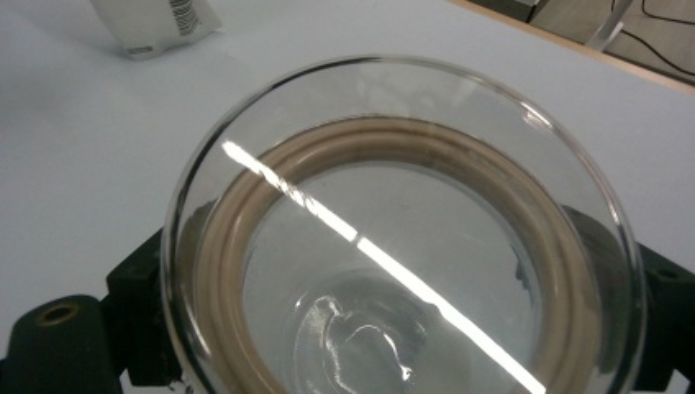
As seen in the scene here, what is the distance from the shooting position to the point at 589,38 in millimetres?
1415

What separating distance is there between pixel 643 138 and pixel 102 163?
364mm

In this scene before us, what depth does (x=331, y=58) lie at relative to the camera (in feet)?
0.965

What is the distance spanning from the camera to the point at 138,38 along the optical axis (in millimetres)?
278

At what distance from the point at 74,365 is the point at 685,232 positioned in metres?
0.278

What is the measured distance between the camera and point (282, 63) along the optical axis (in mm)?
290

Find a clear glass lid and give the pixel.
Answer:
(402,238)

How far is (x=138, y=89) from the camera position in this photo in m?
0.272

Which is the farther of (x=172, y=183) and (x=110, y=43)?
(x=110, y=43)

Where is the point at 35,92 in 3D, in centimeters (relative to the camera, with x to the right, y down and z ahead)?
(-23.7, -7.9, 26.9)

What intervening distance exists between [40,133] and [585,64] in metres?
0.415

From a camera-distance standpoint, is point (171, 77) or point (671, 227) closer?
point (671, 227)

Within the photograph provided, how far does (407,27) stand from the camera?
0.320 meters

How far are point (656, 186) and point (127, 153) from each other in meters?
0.341

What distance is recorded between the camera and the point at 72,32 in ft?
1.026

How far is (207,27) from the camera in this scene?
0.996 ft

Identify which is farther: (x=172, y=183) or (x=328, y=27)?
(x=328, y=27)

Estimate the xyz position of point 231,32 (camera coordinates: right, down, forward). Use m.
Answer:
(-0.102, -0.146, 0.315)
